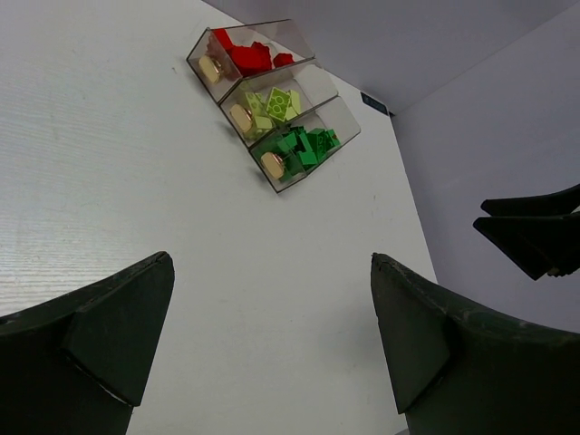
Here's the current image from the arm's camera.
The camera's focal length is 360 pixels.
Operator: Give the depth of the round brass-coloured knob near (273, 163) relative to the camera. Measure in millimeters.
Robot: 498 millimeters.
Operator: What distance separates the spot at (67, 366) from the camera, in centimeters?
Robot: 7.8 centimeters.
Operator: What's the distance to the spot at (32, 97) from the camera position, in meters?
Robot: 0.356 meters.
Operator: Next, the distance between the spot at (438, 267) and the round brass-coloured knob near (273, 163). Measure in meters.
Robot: 0.536 meters.
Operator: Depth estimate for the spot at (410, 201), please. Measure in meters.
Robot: 0.820 meters.
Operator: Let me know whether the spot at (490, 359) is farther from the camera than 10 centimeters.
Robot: No.
